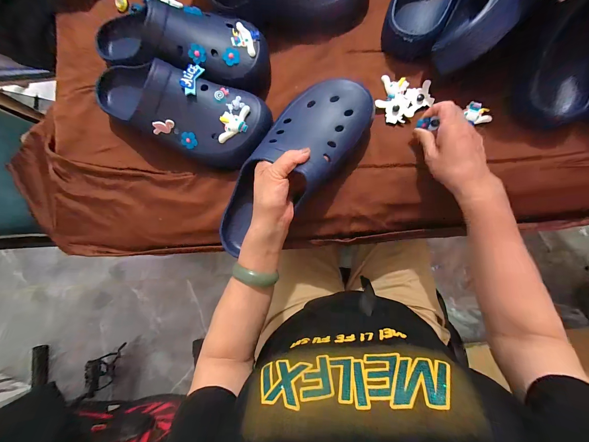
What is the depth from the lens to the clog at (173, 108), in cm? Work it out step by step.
Opposite edges: (106, 68), (259, 144)
True size across the view ≈ 25.1 cm
Size in pixels = √((259 - 106)² + (144 - 68)²) = 171 px
Focal length ≈ 250 px
Distance from the camera = focal length · true size / size in pixels = 250 · 25.1 / 171 = 36.7 cm
